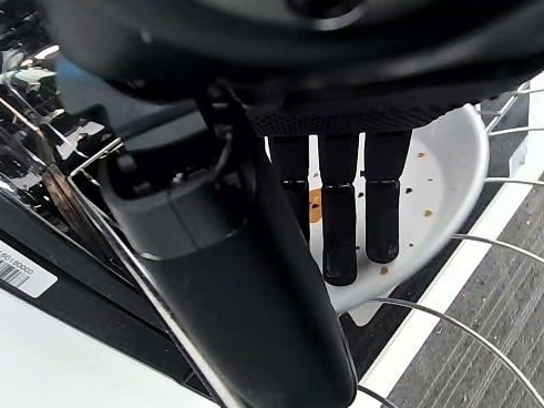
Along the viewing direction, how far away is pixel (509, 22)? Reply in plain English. I'd say 1.7 in.
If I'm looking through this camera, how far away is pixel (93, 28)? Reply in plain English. That's 1.9 in.
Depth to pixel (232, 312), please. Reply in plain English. Estimated at 2.4 in.
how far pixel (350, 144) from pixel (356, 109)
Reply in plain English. They're about 2.8 in apart.
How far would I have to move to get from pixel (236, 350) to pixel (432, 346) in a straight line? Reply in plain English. I'd say 21.8 in.
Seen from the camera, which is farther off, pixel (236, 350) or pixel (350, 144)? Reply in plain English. Pixel (350, 144).
